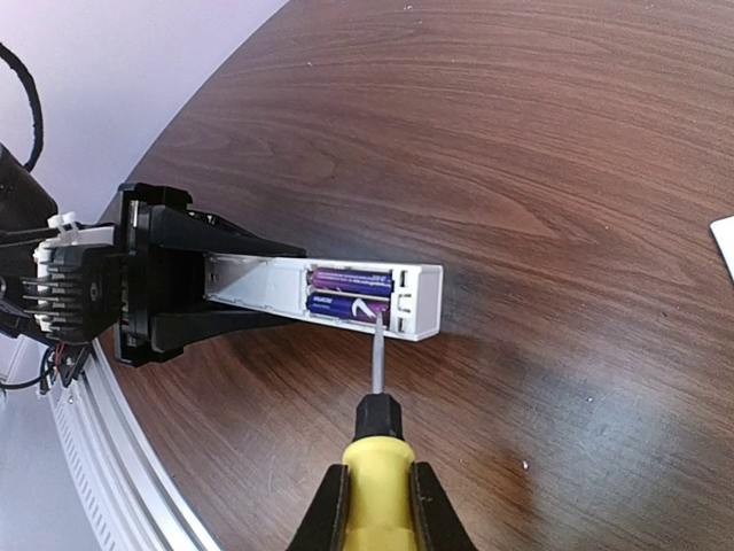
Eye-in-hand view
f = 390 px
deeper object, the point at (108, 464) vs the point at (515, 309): point at (108, 464)
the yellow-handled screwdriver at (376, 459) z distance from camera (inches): 3.4
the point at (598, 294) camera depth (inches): 6.9
